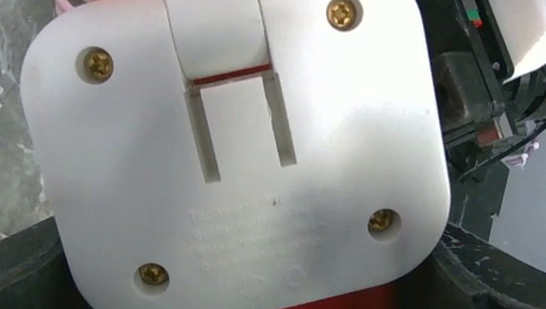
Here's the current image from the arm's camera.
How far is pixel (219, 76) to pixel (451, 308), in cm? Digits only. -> 5.1
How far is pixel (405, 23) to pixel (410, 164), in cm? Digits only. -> 2.3
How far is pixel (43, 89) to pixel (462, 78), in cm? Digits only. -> 12.4
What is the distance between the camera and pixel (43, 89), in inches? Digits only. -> 3.1
